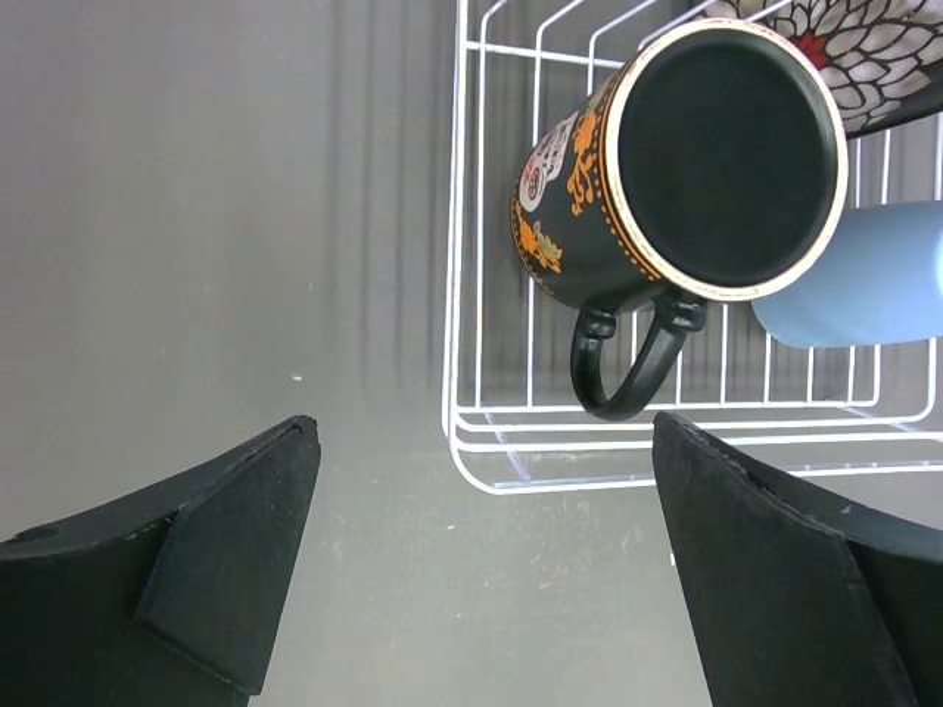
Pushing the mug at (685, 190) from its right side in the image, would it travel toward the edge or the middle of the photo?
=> The middle.
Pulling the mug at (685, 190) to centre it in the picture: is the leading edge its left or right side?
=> Left.
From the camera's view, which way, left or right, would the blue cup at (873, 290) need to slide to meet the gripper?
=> Left.
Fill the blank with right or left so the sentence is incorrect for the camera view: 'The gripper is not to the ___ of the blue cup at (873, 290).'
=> Left.
